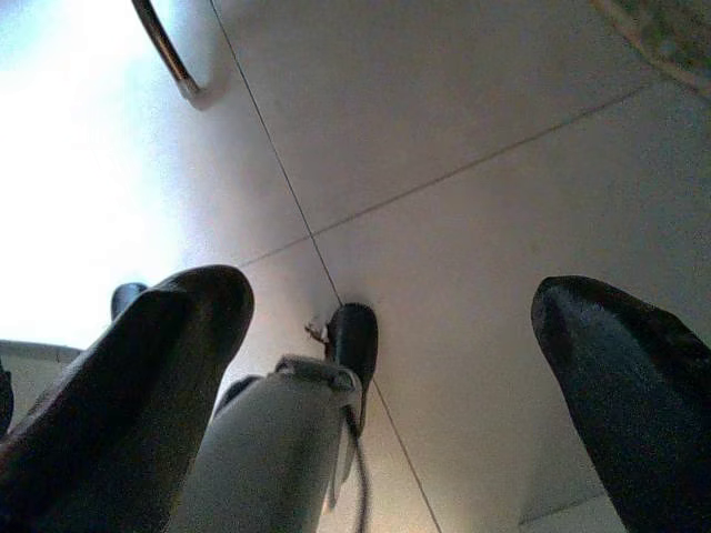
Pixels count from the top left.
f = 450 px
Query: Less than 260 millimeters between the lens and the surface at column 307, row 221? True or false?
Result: false
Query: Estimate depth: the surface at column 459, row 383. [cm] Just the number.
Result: 61.5
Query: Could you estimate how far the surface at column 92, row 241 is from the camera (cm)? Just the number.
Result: 67.0
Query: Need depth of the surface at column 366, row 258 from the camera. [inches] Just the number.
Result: 24.6
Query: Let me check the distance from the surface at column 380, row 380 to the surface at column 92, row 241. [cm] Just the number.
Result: 47.2
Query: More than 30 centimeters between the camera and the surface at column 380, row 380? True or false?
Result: true
